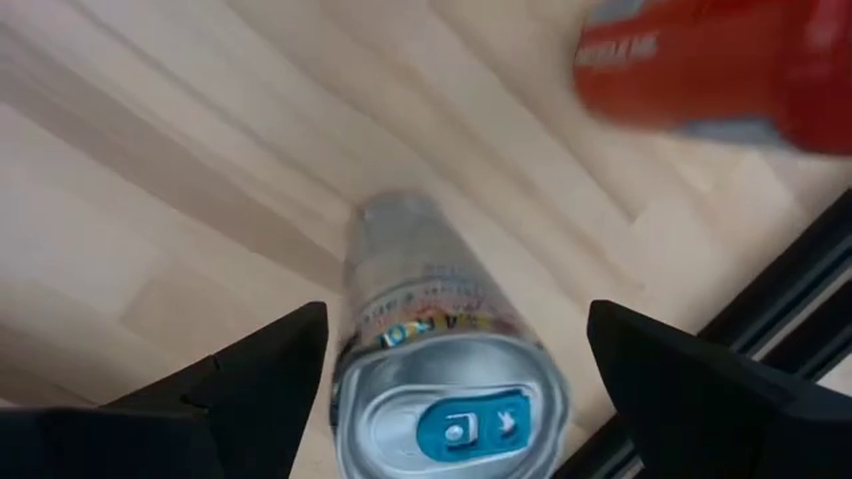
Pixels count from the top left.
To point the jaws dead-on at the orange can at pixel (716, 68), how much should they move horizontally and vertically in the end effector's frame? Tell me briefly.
You'd go 75 mm right and 59 mm up.
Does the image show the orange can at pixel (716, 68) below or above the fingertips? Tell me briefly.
The orange can at pixel (716, 68) appears above the fingertips in the image.
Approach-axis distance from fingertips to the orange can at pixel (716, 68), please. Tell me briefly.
It's 39 mm.
